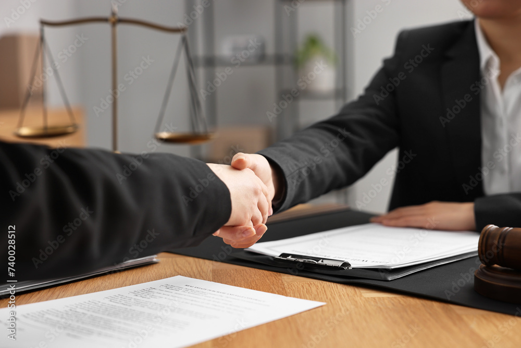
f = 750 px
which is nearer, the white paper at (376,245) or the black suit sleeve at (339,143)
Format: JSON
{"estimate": "white paper"}
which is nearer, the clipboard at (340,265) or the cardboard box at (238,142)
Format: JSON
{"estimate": "clipboard"}
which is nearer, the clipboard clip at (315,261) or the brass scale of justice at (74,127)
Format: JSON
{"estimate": "clipboard clip"}
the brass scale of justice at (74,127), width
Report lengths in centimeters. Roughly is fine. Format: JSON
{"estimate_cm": 29}
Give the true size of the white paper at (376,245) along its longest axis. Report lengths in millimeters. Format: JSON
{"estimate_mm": 303}
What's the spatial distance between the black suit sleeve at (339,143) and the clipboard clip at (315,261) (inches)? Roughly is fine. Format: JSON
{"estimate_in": 14}
